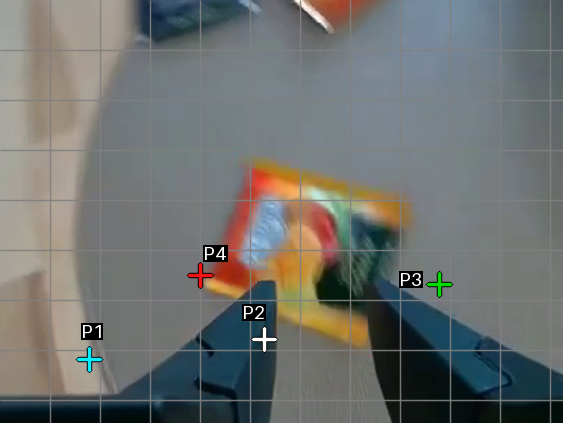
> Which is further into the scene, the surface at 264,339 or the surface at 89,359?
the surface at 89,359
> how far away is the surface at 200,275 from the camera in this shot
The camera is 8.4 in from the surface at 200,275.
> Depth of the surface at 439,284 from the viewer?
I'd estimate 7.6 in.
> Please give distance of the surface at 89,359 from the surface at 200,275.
Roughly 2.6 in in a straight line.
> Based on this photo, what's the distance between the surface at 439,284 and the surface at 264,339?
Around 5.2 in, point to point.
